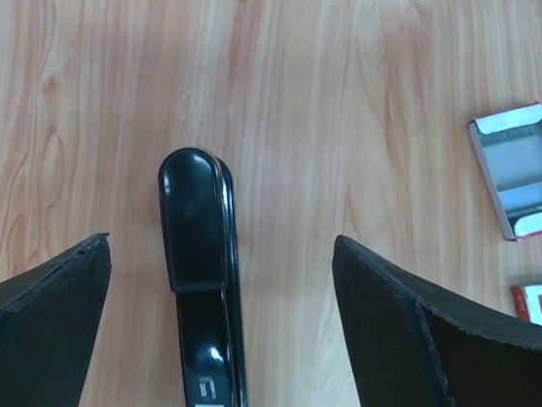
Of the surface at 282,221 and the surface at 182,166, which is a longer way from the camera? Reply in plain English.
Answer: Comparing how far the surface at 282,221 and the surface at 182,166 are from the camera, the farther is the surface at 282,221.
Quick check: how far is the surface at 182,166 from the surface at 348,297? Round it. Reply in plain English.
Answer: The Euclidean distance from the surface at 182,166 to the surface at 348,297 measures 9 cm.
i need the depth for the surface at 365,403
Round it. Reply in plain English.
Answer: The depth of the surface at 365,403 is 12 cm.
Is the surface at 348,297 at a shallower depth than the surface at 223,71? Write 1 for yes and 0 for no.
Answer: 1
depth from camera for the surface at 39,298
Round it. Reply in plain English.
Answer: The surface at 39,298 has a depth from the camera of 9 cm.
At what distance from the camera does the surface at 527,326 appear? Round it. Reply in plain English.
Answer: From the lens, the surface at 527,326 is about 8 cm away.
